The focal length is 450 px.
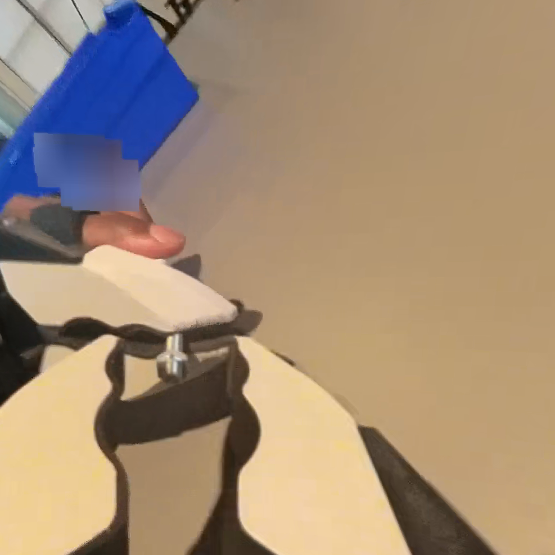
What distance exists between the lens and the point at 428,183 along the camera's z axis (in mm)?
222

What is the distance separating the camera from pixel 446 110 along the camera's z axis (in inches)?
9.70

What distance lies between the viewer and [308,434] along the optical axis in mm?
87

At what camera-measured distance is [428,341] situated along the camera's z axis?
171mm

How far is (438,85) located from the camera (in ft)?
0.857

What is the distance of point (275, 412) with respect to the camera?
0.301 ft

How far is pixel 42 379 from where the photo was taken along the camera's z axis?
0.296 feet

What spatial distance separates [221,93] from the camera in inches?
18.32

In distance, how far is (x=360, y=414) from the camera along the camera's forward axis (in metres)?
0.165
